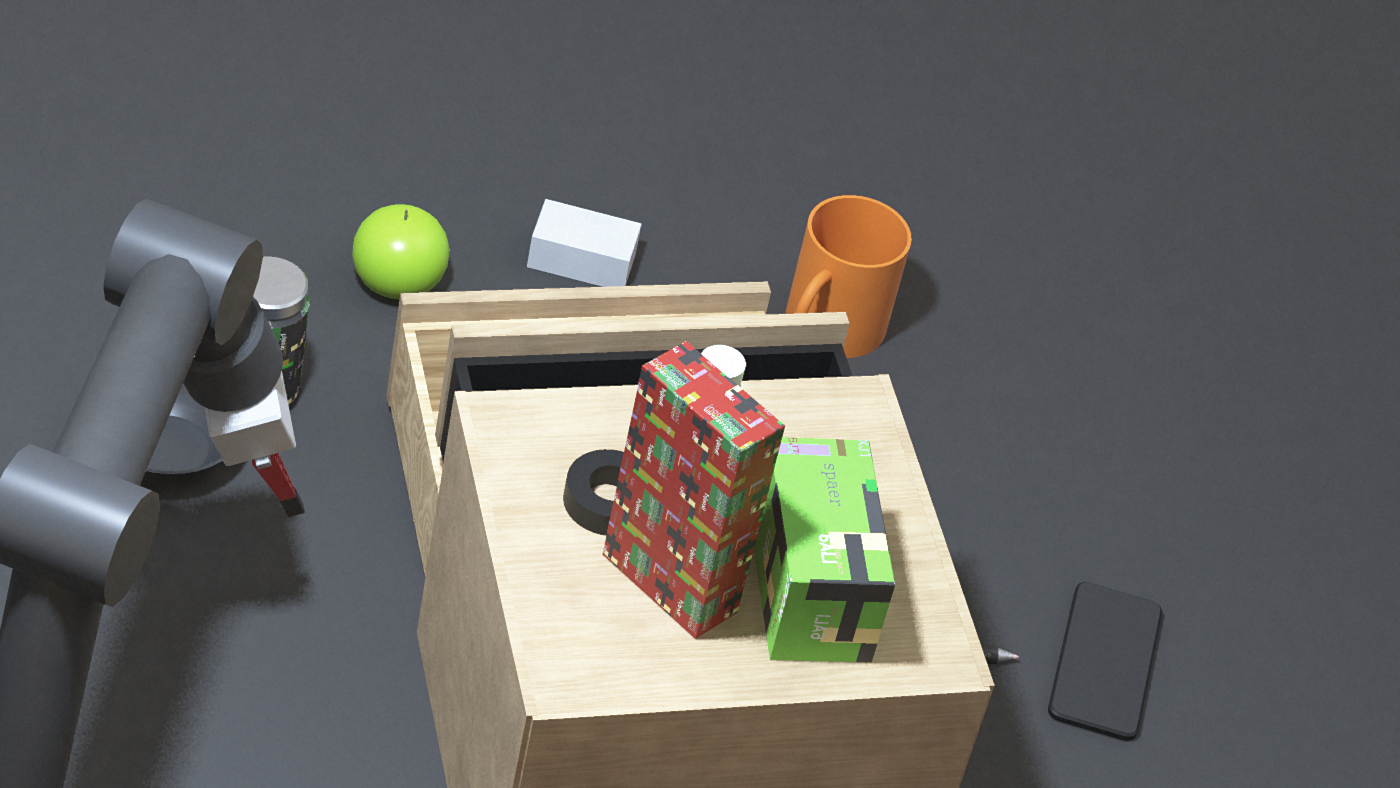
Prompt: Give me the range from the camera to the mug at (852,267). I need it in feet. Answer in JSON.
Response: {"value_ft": 9}

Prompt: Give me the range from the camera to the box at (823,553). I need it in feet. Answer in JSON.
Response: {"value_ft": 7}

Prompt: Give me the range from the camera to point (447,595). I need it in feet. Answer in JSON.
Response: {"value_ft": 8}

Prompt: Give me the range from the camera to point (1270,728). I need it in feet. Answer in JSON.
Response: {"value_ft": 9}

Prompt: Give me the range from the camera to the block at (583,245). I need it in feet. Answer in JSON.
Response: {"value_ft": 9}

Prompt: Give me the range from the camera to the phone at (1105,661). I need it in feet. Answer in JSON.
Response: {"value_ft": 9}

